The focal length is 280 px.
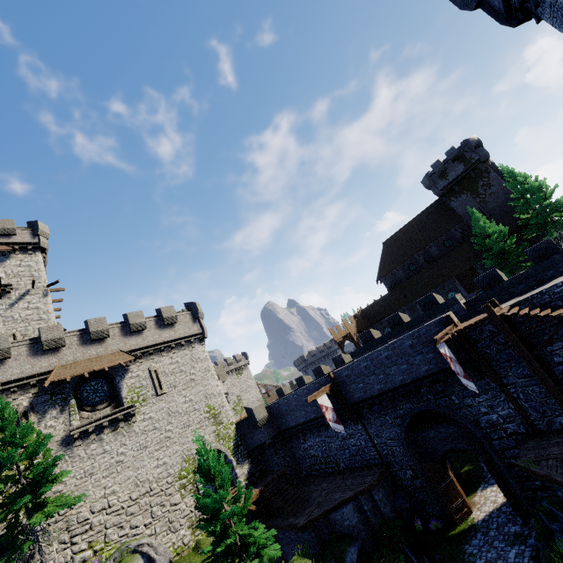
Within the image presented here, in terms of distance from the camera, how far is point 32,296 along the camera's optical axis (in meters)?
27.4

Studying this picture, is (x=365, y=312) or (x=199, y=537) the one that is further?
(x=365, y=312)

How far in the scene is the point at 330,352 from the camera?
76.9 metres

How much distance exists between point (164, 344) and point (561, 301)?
27.8m

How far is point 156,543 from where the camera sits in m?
16.0

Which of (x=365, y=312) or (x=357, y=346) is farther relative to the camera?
(x=365, y=312)

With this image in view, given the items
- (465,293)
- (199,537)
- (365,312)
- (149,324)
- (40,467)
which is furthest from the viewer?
(365,312)

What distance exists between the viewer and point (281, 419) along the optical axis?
26.8 m

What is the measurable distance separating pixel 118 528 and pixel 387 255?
151ft

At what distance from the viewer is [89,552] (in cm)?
1642

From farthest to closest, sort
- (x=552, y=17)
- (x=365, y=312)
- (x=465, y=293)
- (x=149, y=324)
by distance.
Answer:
(x=365, y=312), (x=465, y=293), (x=149, y=324), (x=552, y=17)

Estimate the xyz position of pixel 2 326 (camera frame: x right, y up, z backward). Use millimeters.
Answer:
(-24572, -3986, -24766)

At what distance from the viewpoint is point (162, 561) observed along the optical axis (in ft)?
51.1

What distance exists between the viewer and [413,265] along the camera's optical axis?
44281 millimetres

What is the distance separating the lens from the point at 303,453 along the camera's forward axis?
84.6 feet

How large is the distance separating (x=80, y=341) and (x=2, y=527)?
11179 mm

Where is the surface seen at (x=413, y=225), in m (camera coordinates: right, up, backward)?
(21.40, 9.09, -45.81)

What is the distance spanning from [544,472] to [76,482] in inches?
1005

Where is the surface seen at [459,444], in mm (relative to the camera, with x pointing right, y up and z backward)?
(11045, -10117, -17453)

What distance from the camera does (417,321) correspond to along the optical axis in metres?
20.8

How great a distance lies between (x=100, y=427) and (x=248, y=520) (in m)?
13.3

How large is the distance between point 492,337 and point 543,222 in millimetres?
23576

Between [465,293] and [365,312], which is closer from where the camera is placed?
[465,293]
